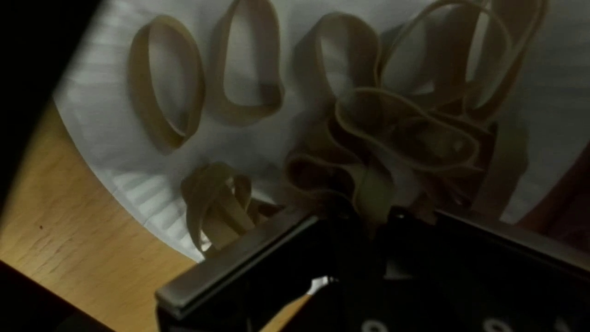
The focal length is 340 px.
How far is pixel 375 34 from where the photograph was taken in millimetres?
140

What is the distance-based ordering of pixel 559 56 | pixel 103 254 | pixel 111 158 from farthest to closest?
pixel 103 254, pixel 111 158, pixel 559 56

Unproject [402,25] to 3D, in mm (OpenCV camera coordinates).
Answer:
(44, -58, 139)

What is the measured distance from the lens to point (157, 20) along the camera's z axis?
0.14 meters

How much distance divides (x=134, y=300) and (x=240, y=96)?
6.37 inches

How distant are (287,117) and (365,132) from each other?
37 mm

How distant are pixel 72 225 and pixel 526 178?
0.24 metres

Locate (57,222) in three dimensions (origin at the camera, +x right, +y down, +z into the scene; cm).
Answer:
(-13.8, 3.3, 19.8)

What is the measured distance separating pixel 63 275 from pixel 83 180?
0.258 ft

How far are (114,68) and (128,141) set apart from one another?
35 mm

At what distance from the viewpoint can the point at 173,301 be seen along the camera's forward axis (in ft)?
0.28

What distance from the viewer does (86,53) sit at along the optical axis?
5.87 inches

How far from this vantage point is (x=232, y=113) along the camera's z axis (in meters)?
0.16

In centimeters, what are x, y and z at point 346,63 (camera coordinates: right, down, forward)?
(2.3, -4.5, 14.7)

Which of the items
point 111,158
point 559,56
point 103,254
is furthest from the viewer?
point 103,254

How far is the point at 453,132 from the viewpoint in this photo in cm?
14.4

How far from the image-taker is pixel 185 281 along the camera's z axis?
9.4 cm

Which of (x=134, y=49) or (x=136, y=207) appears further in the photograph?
(x=136, y=207)

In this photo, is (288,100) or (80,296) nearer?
(288,100)

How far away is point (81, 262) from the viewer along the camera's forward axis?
0.21 metres

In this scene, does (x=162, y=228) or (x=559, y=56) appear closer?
(x=559, y=56)

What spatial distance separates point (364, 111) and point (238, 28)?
65 mm

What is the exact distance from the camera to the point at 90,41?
147 millimetres
